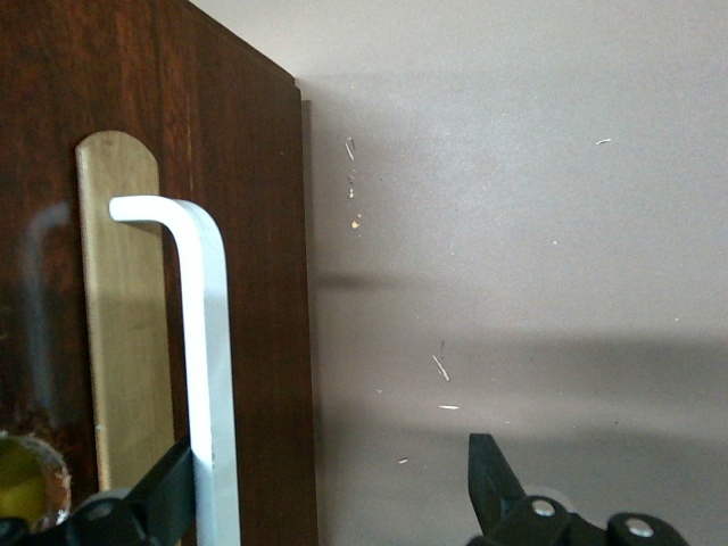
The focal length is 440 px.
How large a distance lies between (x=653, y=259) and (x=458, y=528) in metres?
0.19

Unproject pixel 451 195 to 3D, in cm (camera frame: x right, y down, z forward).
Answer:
(4.7, -4.7, 24.8)

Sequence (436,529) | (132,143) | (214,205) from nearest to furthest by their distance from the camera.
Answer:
1. (132,143)
2. (214,205)
3. (436,529)

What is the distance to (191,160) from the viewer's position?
7.00 inches

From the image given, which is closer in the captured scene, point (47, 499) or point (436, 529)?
point (47, 499)

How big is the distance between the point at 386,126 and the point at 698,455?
0.783 ft

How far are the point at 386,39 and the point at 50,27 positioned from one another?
0.17m

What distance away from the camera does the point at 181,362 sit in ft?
0.53

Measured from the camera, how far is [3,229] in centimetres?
11.5

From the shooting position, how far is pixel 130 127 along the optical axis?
0.15 meters

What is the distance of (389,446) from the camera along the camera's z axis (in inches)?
10.83

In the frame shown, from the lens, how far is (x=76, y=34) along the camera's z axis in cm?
13.4

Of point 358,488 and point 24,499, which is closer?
point 24,499

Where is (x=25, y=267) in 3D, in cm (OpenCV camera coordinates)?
(-9.3, -0.3, 11.9)

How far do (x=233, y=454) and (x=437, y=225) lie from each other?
164 mm

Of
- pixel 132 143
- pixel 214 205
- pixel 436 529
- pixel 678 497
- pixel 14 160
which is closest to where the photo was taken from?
pixel 14 160

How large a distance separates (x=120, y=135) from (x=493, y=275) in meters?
0.19

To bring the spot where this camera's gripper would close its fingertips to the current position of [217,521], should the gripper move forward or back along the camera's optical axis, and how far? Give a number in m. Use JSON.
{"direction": "back", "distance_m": 0.031}

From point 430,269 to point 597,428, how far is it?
0.406 ft

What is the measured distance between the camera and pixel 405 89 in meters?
0.25

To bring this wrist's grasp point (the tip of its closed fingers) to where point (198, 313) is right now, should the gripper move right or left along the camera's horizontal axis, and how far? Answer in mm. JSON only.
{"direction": "left", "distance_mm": 39}

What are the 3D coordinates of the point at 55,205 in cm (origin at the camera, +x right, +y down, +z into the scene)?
(-9.1, -2.1, 12.7)

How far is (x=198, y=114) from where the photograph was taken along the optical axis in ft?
0.60

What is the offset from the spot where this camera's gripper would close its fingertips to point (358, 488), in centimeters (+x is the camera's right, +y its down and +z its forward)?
(0.5, 7.4, 12.1)

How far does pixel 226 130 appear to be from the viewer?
200 mm

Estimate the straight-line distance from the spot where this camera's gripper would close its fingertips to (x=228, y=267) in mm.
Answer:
92
